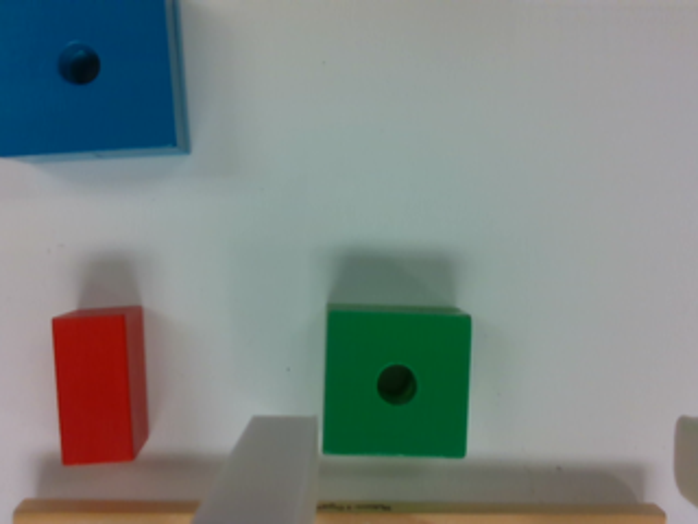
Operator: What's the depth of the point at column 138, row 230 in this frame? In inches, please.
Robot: about 11.4 inches
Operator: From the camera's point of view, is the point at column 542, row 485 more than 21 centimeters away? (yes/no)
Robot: yes
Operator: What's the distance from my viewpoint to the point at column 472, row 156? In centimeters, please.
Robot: about 29.5 centimeters
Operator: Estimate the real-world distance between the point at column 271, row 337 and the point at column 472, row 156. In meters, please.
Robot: about 0.119 meters
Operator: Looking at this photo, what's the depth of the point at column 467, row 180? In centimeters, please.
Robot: about 29.5 centimeters
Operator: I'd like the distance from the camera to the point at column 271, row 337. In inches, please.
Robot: about 11.6 inches
